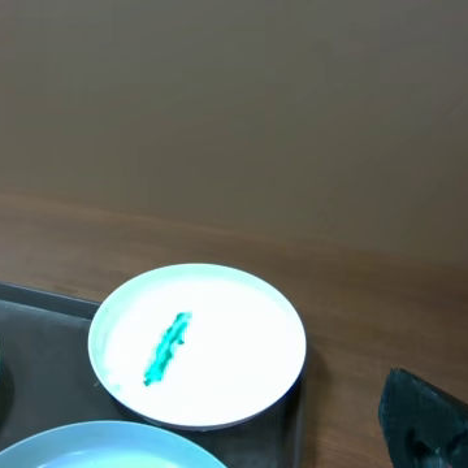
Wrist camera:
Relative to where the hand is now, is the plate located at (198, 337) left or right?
right

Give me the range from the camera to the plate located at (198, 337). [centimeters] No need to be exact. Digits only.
39

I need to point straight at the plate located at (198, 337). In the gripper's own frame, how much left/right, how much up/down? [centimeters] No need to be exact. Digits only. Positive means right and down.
(2, 18)

